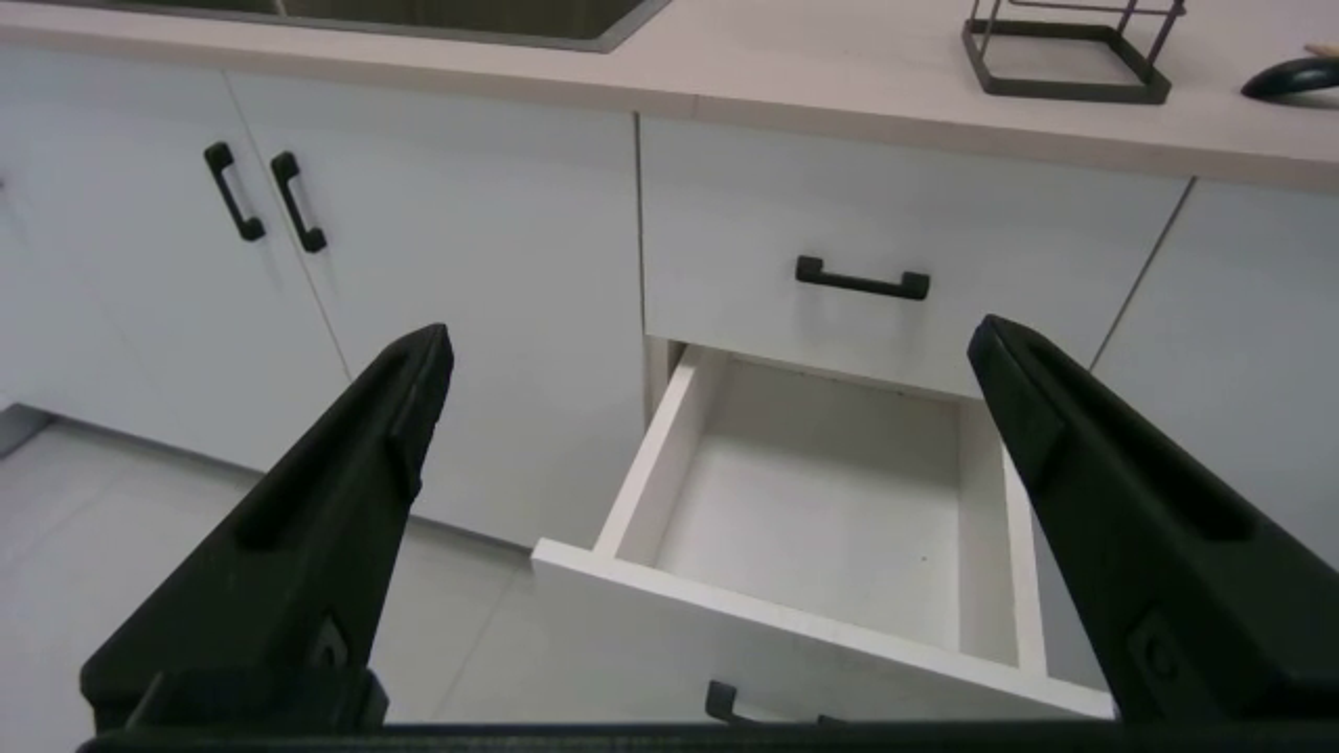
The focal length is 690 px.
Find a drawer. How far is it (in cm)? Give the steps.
Location: (1030, 233)
Edges: (644, 236), (1128, 294)
Size in pixels = sqrt((1128 - 644)**2 + (294 - 236)**2) = 487 px
Actual size ~ 37.0 cm
Depth = focal length * actual size / size in pixels = 690 * 37.0 / 487 = 52.4 cm
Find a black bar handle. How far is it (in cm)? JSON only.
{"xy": [913, 289], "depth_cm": 52.4}
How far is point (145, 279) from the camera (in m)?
0.826
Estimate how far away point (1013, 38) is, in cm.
57.6
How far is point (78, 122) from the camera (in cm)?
69.5
